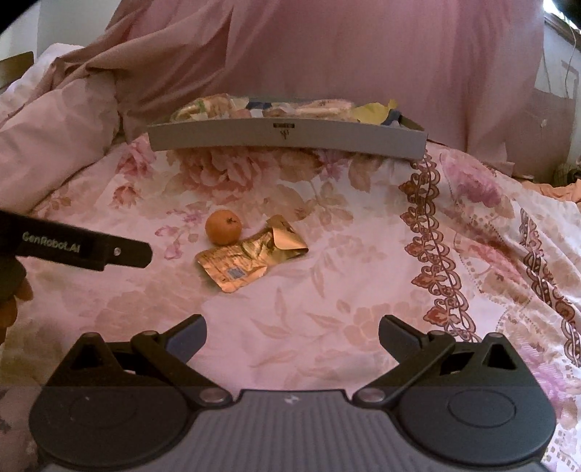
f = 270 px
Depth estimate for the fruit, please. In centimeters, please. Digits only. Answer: 24.8
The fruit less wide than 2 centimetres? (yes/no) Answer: no
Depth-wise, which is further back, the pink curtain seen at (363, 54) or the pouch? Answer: pink curtain
